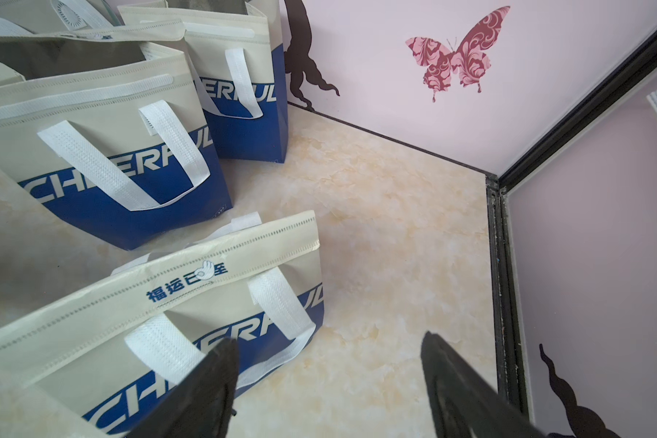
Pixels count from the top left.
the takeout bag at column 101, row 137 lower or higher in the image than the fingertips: Higher
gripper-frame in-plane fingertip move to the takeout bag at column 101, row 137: Left by 9.7 inches and up by 1.4 inches
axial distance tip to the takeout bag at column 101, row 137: 7.9 inches
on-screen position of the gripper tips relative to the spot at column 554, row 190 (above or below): Below
